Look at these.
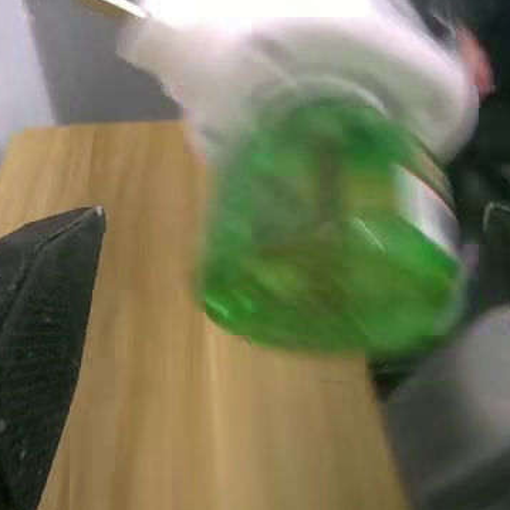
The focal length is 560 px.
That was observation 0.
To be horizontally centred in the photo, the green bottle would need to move left.
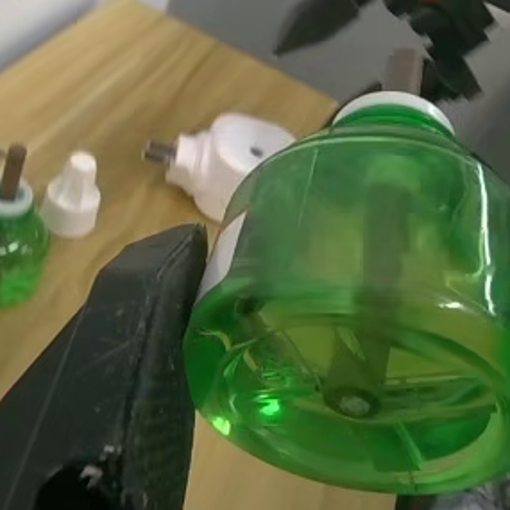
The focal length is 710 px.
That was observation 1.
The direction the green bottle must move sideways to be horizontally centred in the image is left.
